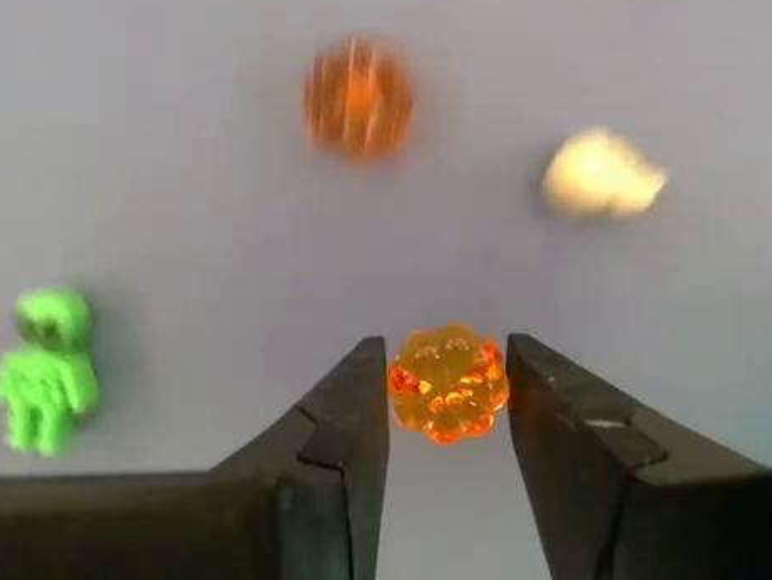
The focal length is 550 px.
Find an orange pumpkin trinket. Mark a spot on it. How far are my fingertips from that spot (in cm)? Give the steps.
Where the fingertips would meet: pixel (443, 370), depth ≈ 10.9 cm
Orange pumpkin trinket: pixel (447, 383), depth ≈ 10.6 cm
Forward = object depth − fingertip depth = 10.6 − 10.9 = -0.3 cm
Right of the fingertips ≈ 0.1 cm
Down from the fingertips ≈ 0.2 cm
Straight-line distance = √(forward² + right² + down²) = √((-0.3)² + 0.1² + 0.2²) = 0.4 cm
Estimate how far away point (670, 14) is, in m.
0.121
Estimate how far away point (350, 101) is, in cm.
11.2
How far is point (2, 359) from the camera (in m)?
0.121
